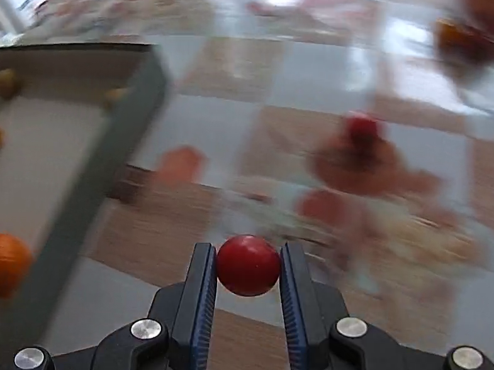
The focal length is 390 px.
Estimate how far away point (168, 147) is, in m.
0.241
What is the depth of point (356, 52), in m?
0.254
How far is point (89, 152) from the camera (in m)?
0.220
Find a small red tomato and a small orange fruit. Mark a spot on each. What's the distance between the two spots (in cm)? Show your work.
Small red tomato: at (246, 261), depth ~ 11.3 cm
Small orange fruit: at (1, 261), depth ~ 18.5 cm
Offset across the image ~ 14.3 cm
Depth offset = 18.5 - 11.3 = 7.2 cm
Straight-line distance = sqrt(offset across the image**2 + depth offset**2) = sqrt(14.3**2 + 7.2**2) = 16.0 cm
